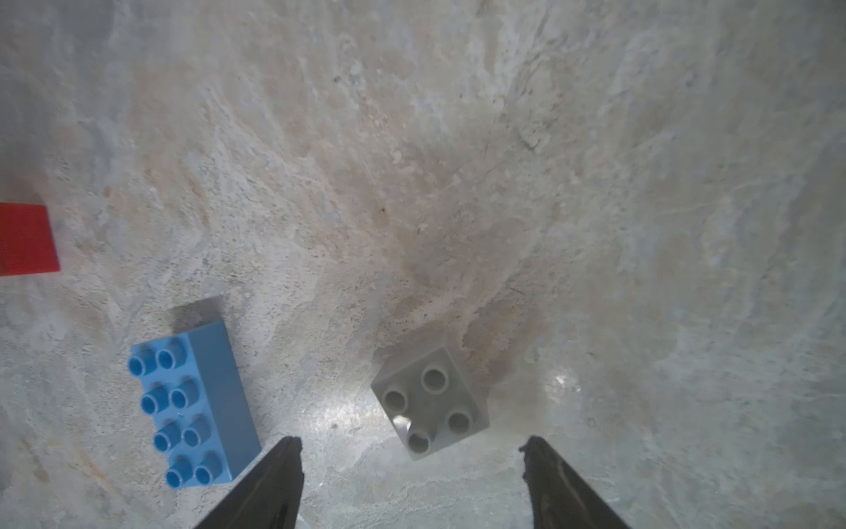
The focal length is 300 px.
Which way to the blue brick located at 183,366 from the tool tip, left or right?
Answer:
I'd say left.
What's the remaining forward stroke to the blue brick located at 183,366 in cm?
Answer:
Roughly 3.3 cm.
